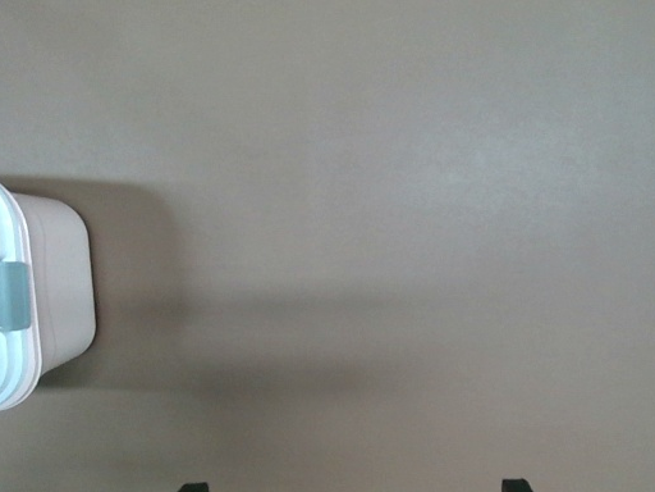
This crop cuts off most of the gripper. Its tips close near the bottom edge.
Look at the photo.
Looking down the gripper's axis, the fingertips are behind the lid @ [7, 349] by 262 millimeters.
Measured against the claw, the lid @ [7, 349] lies left.
